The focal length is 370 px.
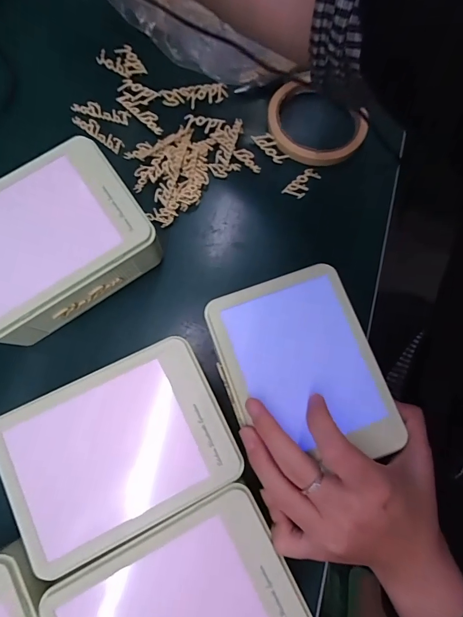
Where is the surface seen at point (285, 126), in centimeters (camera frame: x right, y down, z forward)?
(5.8, -19.8, 39.9)

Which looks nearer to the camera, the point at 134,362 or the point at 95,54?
the point at 134,362

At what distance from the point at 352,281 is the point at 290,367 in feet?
0.64

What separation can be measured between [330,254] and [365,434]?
8.50 inches

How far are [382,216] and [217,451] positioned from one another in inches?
11.36

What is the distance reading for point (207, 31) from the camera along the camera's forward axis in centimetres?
31.1

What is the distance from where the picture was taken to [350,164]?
0.35 meters

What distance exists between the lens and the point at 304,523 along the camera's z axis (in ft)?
0.73

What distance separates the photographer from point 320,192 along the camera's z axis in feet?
1.23

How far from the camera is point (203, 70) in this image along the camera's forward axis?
350 millimetres

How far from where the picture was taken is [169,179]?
33.3 centimetres

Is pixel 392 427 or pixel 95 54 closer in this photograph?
pixel 392 427

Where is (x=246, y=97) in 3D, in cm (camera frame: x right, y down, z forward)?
(1.5, -20.9, 36.5)

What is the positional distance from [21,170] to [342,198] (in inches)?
11.40

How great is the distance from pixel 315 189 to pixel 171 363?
9.25 inches

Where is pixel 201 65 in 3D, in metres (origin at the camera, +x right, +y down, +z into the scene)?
(-0.028, -0.229, 0.346)

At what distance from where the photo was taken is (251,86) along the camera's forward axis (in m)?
0.36

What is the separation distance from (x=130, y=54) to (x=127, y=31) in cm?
1.8

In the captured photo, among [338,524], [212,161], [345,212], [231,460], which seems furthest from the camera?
[345,212]

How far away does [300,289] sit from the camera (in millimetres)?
267

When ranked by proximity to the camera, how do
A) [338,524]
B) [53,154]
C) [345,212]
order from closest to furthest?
[338,524] → [53,154] → [345,212]

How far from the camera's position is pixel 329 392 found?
252 millimetres

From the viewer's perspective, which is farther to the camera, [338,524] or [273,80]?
[273,80]
